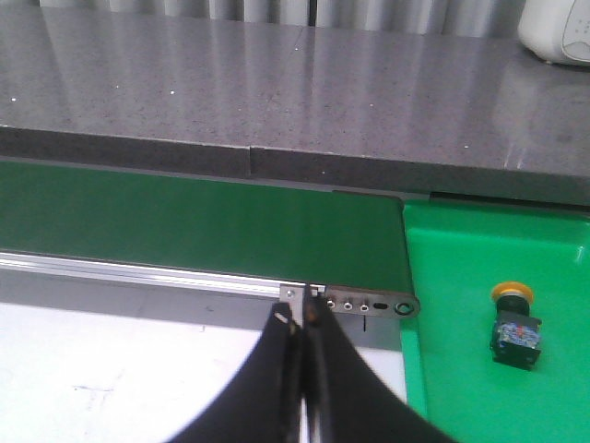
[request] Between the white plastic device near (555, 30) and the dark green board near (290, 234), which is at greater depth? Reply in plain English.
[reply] The white plastic device, by depth.
